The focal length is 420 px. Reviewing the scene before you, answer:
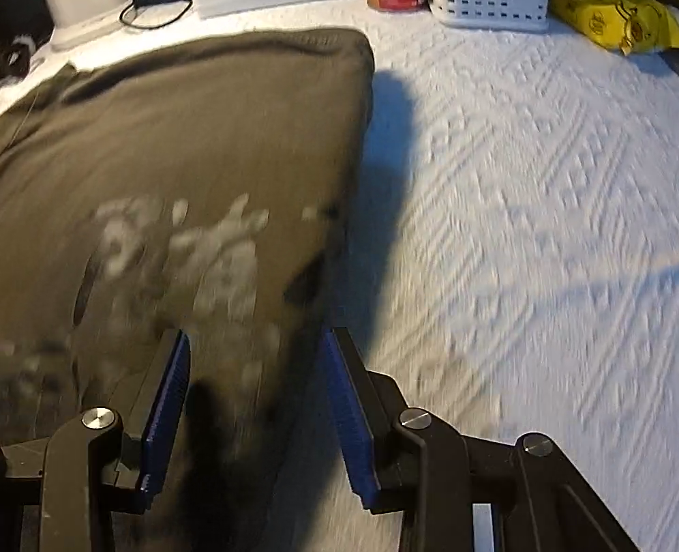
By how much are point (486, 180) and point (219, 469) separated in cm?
16.4

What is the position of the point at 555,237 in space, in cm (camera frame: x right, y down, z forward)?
(9.6, -1.4, 16.8)

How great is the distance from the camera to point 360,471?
0.079 meters

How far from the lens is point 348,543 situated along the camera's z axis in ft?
0.369

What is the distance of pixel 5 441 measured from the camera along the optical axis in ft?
0.366

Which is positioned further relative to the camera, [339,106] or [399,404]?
[339,106]

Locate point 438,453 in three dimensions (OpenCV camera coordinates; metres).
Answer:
(0.020, 0.035, 0.076)

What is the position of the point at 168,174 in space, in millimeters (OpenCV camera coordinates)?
(-77, -46, 175)

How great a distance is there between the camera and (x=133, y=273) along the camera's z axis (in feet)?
0.488

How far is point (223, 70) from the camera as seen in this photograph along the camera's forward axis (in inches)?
8.57

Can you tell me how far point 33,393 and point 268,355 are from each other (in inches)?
3.65

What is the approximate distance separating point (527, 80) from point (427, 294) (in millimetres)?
176

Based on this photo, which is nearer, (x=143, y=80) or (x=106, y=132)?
(x=106, y=132)

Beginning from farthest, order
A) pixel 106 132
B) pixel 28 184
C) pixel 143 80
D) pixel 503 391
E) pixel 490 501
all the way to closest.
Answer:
pixel 143 80 → pixel 106 132 → pixel 28 184 → pixel 503 391 → pixel 490 501

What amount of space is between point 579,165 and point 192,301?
0.641 feet

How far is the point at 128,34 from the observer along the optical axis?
0.326 m

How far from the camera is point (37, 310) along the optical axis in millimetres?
140

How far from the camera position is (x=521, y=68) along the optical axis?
0.241 meters

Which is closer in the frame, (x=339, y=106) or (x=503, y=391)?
(x=503, y=391)

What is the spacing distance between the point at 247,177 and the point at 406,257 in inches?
2.89

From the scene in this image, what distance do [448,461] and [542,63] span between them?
0.908 ft

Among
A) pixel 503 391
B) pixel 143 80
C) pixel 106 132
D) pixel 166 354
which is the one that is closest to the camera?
pixel 166 354

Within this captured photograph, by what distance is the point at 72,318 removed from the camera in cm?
13.9
